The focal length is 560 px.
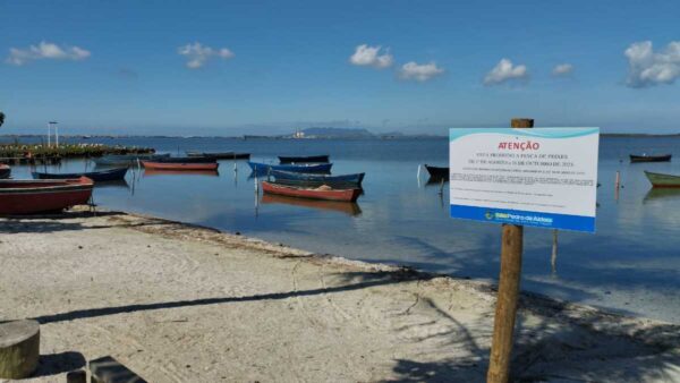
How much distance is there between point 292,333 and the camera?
799 centimetres

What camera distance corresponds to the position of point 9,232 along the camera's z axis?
15.9m

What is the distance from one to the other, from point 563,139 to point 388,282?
24.9ft

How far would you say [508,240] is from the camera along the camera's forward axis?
4.58m

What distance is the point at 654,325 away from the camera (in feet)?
30.7

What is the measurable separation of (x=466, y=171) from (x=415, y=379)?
301 cm

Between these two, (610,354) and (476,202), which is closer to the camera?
(476,202)

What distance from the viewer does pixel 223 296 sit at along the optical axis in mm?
9828

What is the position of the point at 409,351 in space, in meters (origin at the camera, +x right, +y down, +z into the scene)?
(0.93, 2.13, 7.44)

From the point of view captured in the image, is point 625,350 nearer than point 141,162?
Yes

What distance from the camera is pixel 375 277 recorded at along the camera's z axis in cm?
1179

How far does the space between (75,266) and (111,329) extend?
4.71 m

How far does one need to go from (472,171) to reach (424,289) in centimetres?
650

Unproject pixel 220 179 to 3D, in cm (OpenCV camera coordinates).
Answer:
(-1154, -115, 5397)

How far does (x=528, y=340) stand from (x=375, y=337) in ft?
7.37

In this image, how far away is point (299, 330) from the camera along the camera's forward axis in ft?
26.7

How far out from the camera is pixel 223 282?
10.8 metres

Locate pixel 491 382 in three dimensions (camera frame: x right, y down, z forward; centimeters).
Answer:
(131, 165, 484)

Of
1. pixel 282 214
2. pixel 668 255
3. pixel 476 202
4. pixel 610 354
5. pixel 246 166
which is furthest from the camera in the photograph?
pixel 246 166

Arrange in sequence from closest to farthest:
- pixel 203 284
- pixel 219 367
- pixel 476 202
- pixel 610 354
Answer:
pixel 476 202 → pixel 219 367 → pixel 610 354 → pixel 203 284

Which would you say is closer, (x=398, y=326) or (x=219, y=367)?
(x=219, y=367)

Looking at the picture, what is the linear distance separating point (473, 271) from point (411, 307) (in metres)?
6.31

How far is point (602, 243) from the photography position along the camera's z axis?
67.6 feet
